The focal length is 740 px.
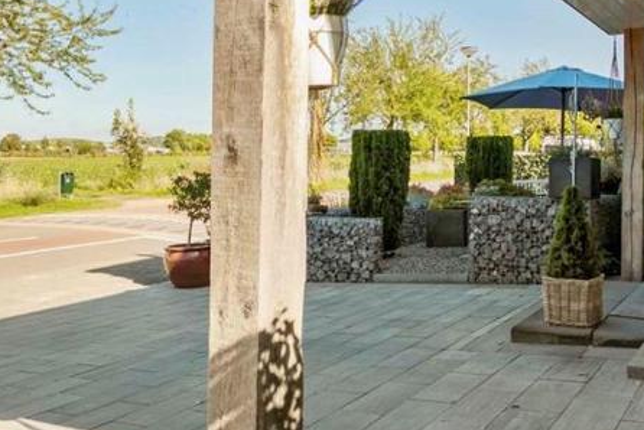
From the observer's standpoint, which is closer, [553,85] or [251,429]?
[251,429]

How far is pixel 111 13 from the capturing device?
66.4ft

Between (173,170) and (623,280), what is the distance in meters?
19.5

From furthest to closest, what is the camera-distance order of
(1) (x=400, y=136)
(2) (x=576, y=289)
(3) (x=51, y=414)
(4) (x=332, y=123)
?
(4) (x=332, y=123)
(1) (x=400, y=136)
(2) (x=576, y=289)
(3) (x=51, y=414)

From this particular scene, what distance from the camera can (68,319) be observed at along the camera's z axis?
6291mm

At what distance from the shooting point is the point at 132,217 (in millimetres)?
16570

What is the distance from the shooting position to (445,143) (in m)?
19.4

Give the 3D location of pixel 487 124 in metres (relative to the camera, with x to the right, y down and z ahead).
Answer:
(5.29, -2.89, 23.01)

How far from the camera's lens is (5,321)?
20.6 ft

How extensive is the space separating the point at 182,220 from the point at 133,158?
9.55 m

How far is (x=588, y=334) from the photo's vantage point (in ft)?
15.4

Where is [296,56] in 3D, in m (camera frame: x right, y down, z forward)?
(-0.06, -0.40, 1.86)

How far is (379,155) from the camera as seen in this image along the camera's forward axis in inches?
352

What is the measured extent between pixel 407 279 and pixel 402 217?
186 cm

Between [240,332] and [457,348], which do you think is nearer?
[240,332]

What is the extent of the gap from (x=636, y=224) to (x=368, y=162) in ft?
10.8

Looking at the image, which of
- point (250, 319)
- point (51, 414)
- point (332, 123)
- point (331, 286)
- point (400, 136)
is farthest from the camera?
point (332, 123)

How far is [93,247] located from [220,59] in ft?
33.5

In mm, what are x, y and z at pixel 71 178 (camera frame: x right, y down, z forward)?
(-6893, -1055, 20819)

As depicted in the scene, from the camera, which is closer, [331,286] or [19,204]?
[331,286]

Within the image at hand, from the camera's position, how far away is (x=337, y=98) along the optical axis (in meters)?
16.8

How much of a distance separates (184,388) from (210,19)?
276cm

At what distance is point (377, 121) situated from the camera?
67.3 ft
